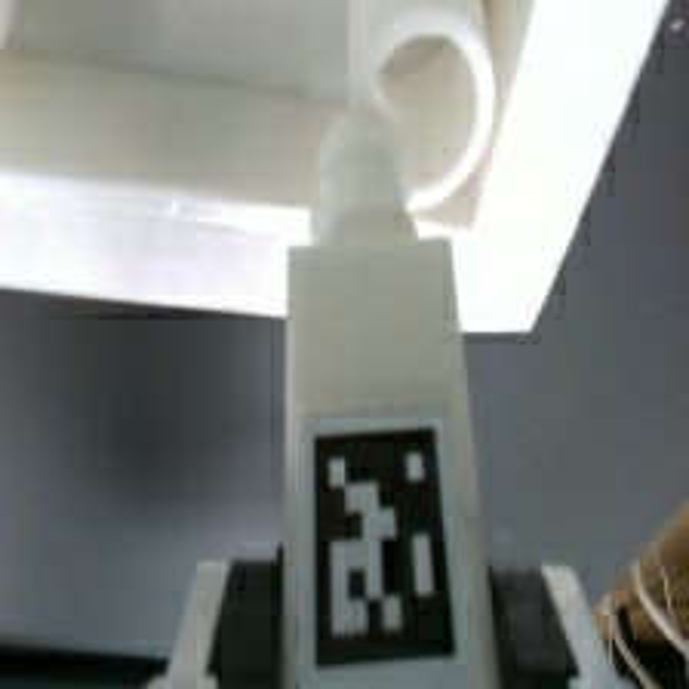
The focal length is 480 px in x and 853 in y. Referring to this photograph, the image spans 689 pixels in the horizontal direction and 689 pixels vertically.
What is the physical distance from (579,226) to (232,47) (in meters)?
0.122

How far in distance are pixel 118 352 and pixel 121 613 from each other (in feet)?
0.624

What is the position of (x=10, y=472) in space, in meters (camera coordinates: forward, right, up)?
(0.251, -0.174, -0.039)

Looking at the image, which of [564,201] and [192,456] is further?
[192,456]

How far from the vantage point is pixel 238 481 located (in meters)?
0.258

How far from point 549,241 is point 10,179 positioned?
0.139 m

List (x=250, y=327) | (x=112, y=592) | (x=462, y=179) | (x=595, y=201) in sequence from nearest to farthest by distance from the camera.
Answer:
(x=462, y=179)
(x=595, y=201)
(x=250, y=327)
(x=112, y=592)

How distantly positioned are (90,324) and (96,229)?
0.249 ft

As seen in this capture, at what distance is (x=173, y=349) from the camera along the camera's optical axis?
0.668ft

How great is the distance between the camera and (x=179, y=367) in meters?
0.209

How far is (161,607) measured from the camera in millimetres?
344

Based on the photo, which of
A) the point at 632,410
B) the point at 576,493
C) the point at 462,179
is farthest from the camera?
the point at 576,493

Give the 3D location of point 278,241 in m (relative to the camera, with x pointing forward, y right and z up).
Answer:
(0.133, -0.019, 0.015)

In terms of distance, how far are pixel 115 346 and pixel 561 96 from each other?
0.175m

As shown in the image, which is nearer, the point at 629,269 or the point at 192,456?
the point at 629,269

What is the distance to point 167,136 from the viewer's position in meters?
0.130

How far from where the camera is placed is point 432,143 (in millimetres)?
124

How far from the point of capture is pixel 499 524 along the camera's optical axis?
28.6cm

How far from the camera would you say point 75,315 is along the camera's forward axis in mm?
193

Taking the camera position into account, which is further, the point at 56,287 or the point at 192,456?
the point at 192,456

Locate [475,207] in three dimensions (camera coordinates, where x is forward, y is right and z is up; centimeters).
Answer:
(12.8, 3.3, 1.9)

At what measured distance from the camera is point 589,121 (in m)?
0.114
